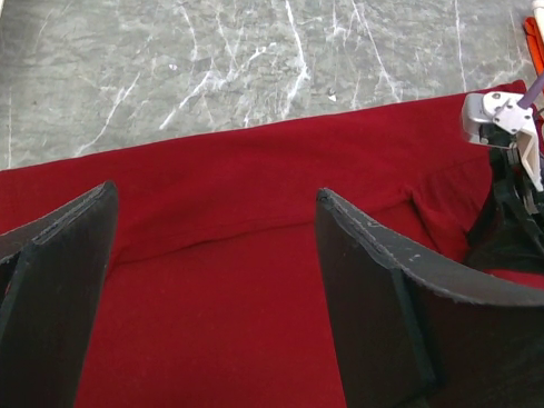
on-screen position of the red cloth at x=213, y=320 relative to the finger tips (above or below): Below.
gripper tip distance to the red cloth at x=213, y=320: 23.2 centimetres.
